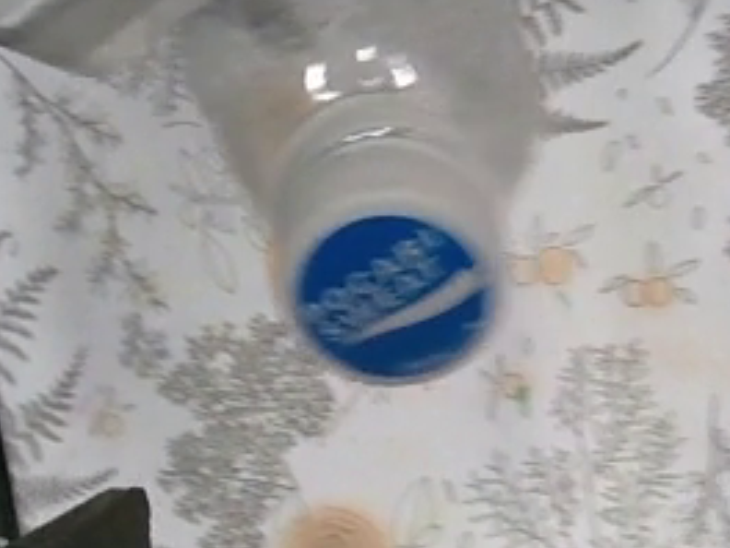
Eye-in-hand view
farther from camera: the surface at (698, 341) than the surface at (366, 341)? Yes or no?
yes
Let me know the depth of the surface at (728, 178). I need it in millimeters. Roughly is fine. Leave out the unit.
356
i need the depth for the surface at (217, 242)
I need it in millimeters. Roughly is fine. Leave out the unit.
375
Work out how far the surface at (698, 372) is from the camera's viewpoint. I need it in millimeters. Roughly is fine. Leave out the unit.
361
How far does the camera sit from the surface at (31, 256), in millimeters? Roughly is fine. Leave out the unit.
382
What's the camera depth reading for the surface at (725, 37), in millimeters? Roughly is fine. Leave out the unit.
355
